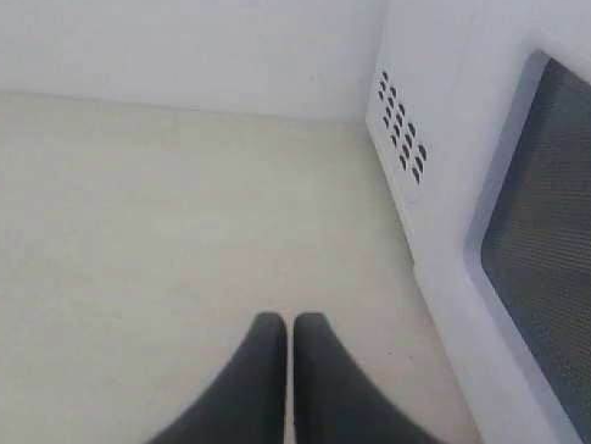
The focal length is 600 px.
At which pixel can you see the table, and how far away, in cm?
(90,260), 40.0 cm

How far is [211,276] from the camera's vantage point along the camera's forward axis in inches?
15.68

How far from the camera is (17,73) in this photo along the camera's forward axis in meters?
0.590

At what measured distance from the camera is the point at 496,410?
293mm

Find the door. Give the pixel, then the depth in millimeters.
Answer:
[480,309], 315 millimeters

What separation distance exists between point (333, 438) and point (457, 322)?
0.291 m

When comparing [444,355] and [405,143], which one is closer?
[444,355]

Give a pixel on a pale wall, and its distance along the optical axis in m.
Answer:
[152,16], 0.557 m

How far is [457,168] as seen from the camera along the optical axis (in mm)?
356

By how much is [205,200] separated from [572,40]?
303mm

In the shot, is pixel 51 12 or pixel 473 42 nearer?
pixel 473 42

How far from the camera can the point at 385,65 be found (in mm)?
543

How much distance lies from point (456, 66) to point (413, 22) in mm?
110

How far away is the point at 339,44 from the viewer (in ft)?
1.885

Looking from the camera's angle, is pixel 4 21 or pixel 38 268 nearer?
pixel 38 268

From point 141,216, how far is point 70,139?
0.471ft

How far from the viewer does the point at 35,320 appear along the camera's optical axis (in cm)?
34.9

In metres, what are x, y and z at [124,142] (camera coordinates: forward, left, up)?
(0.548, 0.156, 0.073)

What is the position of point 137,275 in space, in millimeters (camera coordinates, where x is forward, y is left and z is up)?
(392, 103, -35)

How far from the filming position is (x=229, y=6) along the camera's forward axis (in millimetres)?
552
